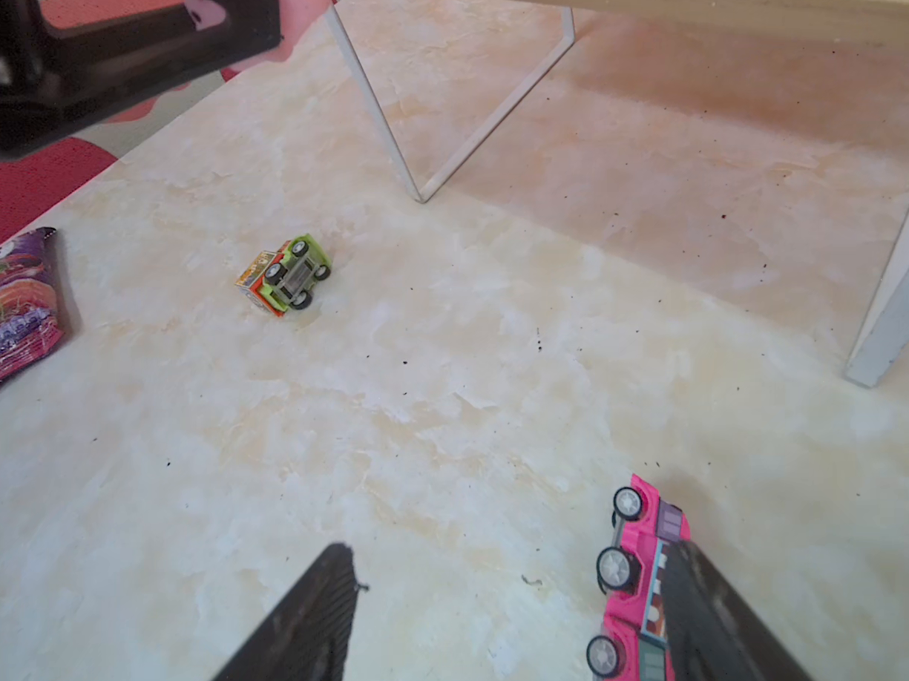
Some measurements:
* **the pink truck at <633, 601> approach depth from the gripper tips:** 5.0 centimeters
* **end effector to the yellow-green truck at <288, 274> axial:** 23.2 centimeters
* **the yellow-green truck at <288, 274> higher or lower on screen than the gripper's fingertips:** Higher
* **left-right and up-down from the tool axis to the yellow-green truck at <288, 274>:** Left by 14.3 centimeters; down by 5.0 centimeters
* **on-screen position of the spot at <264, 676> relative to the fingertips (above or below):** Below
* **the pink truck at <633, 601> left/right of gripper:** Right
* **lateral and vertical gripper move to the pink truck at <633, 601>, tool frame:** Right by 4.5 centimeters; down by 8.4 centimeters
